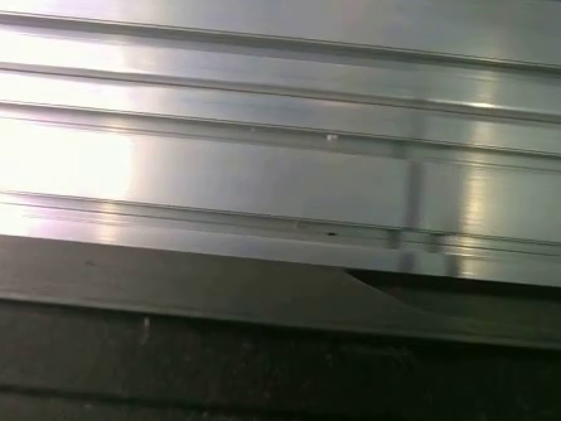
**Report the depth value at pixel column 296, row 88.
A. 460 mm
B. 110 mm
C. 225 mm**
C

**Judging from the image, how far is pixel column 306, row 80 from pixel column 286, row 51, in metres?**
0.016 m

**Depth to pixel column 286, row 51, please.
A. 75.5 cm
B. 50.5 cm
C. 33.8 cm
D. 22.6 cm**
D

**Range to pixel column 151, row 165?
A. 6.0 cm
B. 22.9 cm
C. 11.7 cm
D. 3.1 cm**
B

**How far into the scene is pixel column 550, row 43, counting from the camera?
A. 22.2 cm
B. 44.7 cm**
A

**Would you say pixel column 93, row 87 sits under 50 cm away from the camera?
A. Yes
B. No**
A

